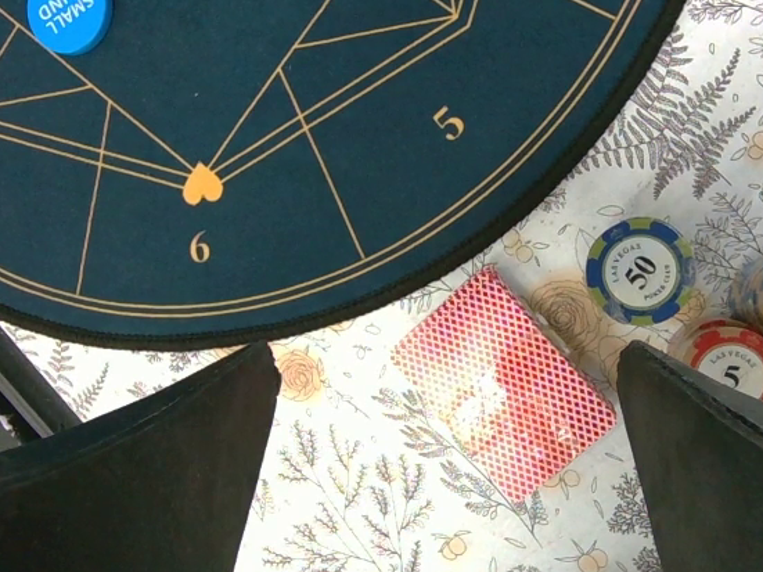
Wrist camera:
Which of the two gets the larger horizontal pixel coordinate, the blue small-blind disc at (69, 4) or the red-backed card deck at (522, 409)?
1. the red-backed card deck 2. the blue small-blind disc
1. the red-backed card deck
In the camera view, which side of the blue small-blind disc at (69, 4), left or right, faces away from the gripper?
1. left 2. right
1. left
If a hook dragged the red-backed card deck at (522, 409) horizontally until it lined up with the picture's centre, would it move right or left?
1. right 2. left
2. left
